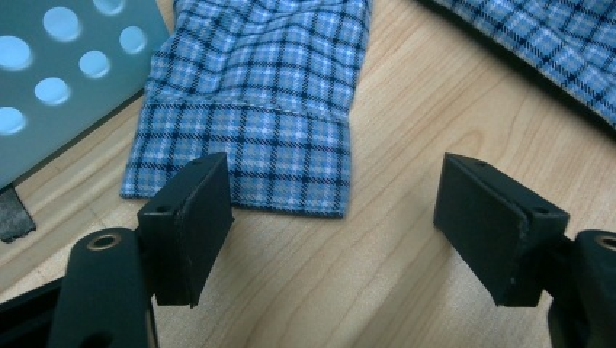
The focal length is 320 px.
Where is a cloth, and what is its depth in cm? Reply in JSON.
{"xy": [250, 83], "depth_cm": 11.4}
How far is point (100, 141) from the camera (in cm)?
11.7
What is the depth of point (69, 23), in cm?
9.0
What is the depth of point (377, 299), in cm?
9.4
